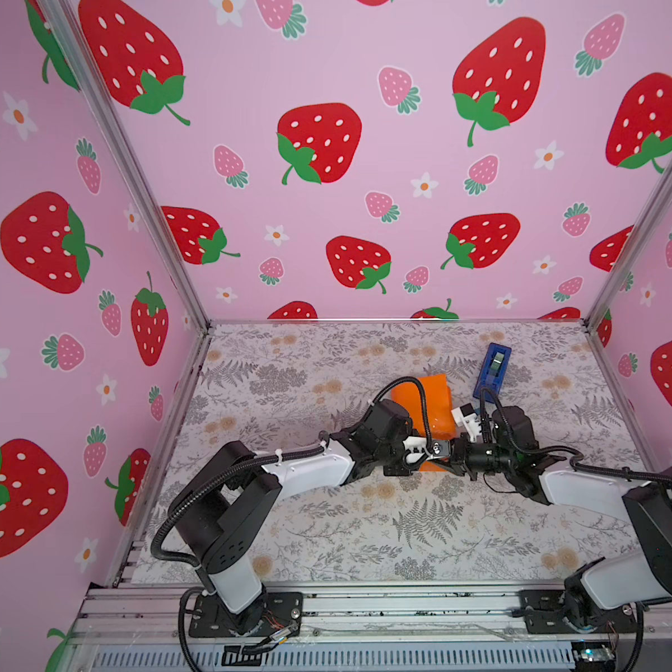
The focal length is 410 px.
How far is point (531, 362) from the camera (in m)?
1.15
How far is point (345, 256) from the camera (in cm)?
110.9
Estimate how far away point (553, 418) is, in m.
1.03
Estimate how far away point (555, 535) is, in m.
0.85
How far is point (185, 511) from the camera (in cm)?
41.1
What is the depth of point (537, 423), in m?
1.02
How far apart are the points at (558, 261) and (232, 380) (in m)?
0.95
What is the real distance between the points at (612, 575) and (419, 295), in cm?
82.5
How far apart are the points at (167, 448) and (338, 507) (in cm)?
46.6
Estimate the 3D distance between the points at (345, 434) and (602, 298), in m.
0.93
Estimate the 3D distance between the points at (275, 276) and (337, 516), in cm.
66.6
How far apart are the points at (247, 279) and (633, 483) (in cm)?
101.7
